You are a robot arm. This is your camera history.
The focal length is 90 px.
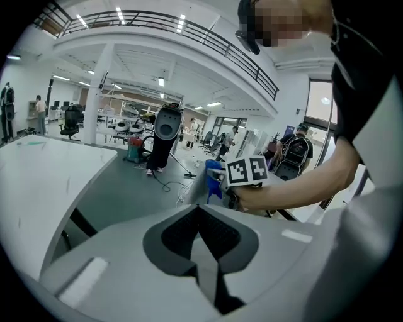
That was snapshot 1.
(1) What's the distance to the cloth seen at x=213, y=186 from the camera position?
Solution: 1.2 feet
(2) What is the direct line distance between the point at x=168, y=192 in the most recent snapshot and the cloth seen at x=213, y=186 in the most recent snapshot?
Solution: 3.5 feet
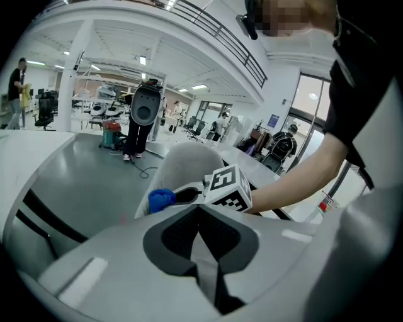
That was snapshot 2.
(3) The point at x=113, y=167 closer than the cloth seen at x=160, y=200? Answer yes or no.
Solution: no
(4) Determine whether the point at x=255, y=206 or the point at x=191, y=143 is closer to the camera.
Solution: the point at x=255, y=206
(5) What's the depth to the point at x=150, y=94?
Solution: 2.9 feet
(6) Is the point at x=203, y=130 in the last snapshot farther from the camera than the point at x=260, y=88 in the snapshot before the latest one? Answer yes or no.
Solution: yes
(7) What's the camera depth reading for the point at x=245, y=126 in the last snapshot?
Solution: 10.6 feet
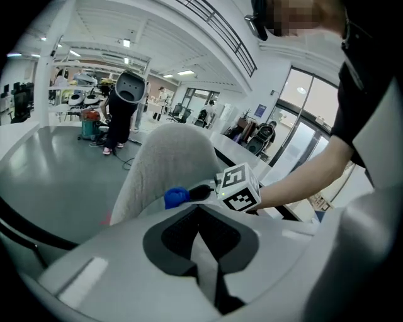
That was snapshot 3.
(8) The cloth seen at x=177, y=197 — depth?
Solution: 0.7 feet
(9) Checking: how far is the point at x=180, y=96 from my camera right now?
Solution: 18.0 feet
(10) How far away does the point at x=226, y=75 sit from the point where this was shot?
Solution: 7.8 feet
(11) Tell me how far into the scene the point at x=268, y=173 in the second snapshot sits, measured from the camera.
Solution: 2.3 feet
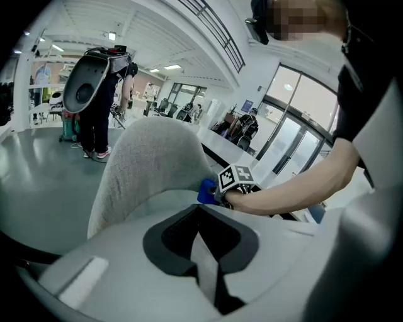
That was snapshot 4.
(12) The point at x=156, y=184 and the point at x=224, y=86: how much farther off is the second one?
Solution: 9.6 feet
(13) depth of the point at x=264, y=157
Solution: 10.0 feet
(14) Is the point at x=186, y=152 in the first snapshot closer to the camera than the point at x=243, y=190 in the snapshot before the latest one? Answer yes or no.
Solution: no
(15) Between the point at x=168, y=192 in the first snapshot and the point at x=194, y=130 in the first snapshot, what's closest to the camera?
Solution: the point at x=168, y=192 in the first snapshot
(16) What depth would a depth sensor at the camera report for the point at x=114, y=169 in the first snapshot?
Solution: 4.0 feet
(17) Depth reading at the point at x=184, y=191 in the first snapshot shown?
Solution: 4.5 feet
